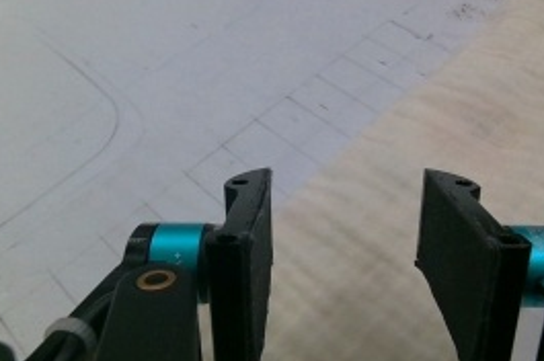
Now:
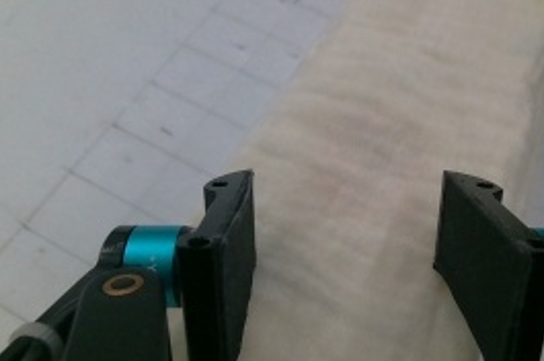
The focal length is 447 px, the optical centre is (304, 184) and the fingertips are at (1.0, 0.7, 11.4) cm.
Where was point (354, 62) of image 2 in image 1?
[470, 70]
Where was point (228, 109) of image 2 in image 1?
[368, 100]
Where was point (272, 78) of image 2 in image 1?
[401, 85]
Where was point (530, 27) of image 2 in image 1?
out of view
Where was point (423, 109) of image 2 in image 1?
[519, 104]
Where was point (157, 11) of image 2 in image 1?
[326, 33]
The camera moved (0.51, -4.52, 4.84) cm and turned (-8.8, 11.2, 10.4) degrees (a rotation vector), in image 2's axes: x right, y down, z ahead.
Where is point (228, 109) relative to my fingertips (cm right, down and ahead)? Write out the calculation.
Same point in image 1: (368, 100)
Lens distortion: small
Without the rotation = (368, 100) rotated by (8.8, -11.2, -10.4) degrees = (258, 24)
Shift in y = 24 - 109 = -85 px
Pixels from centre = 24 - 184 = -160 px
Depth = (focal length * move down - pixels from centre * move ahead) / shift = (447 * (-4.52) - (-160) * 4.84) / (-85) = (-2020.44 - (-774.4)) / (-85) = -1246.04 / (-85) = 14.7 cm
Right of the camera = (x - centre x) * depth / focal length = (228 - 304) * 14.7 / 447 = -2.5 cm
Down from the camera = (y - centre y) * depth / focal length = (109 - 184) * 14.7 / 447 = -2.5 cm
From the fingertips = (right, down, depth) - fingertips = (-2.5, -2.5, 14.7) - (1.0, 0.7, 11.4) = (-3.5, -3.2, 3.3) cm
Between the fingers? no
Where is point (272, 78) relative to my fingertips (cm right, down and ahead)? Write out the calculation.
Same point in image 1: (401, 85)
Lens distortion: small
Without the rotation = (401, 85) rotated by (8.8, -11.2, -10.4) degrees = (289, 4)
Shift in y = 4 - 78 = -74 px
Pixels from centre = 4 - 184 = -180 px
Depth = (focal length * move down - pixels from centre * move ahead) / shift = (447 * (-4.52) - (-180) * 4.84) / (-74) = (-2020.44 - (-871.2)) / (-74) = -1149.24 / (-74) = 15.5 cm
Right of the camera = (x - centre x) * depth / focal length = (272 - 304) * 15.5 / 447 = -1.1 cm
Down from the camera = (y - centre y) * depth / focal length = (78 - 184) * 15.5 / 447 = -3.7 cm
From the fingertips = (right, down, depth) - fingertips = (-1.1, -3.7, 15.5) - (1.0, 0.7, 11.4) = (-2.1, -4.4, 4.1) cm
Between the fingers? no
